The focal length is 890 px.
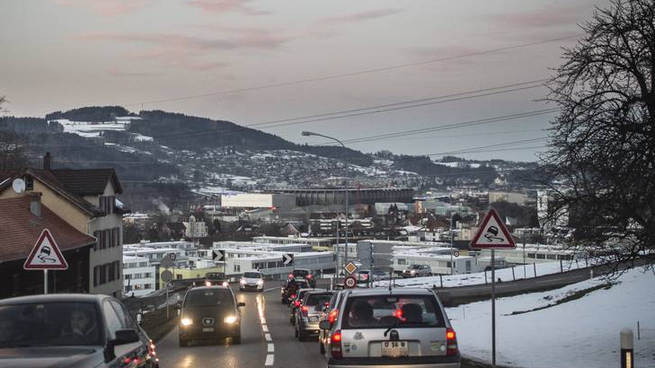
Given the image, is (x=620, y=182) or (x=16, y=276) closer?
(x=620, y=182)

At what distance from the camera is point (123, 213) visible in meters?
72.2

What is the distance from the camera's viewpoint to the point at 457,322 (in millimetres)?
43926

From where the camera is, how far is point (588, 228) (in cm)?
2315

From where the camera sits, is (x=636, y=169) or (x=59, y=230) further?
(x=59, y=230)

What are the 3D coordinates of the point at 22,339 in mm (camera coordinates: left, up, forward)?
(3002, -1538, 8719)

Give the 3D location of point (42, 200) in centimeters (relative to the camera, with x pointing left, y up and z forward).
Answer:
(1924, -113, 5958)

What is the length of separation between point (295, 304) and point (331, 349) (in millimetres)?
22103

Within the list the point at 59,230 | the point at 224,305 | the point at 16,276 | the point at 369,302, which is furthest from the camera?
the point at 59,230

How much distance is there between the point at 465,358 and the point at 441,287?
52141mm

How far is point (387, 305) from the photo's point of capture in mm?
13199

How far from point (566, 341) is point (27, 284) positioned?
96.3 feet

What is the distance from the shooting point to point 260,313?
5032 cm

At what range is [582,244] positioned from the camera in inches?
936

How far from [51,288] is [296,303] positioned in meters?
23.3

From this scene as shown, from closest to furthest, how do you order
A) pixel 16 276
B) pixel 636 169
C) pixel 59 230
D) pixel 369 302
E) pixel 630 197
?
1. pixel 369 302
2. pixel 636 169
3. pixel 630 197
4. pixel 16 276
5. pixel 59 230

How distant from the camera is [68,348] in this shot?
27.7 ft

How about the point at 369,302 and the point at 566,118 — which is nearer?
the point at 369,302

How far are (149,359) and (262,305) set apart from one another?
4992 centimetres

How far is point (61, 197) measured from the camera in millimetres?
59413

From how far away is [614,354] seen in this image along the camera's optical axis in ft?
82.6

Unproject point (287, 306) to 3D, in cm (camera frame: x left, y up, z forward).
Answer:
(278, -838, 6119)

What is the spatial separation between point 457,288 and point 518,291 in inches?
370
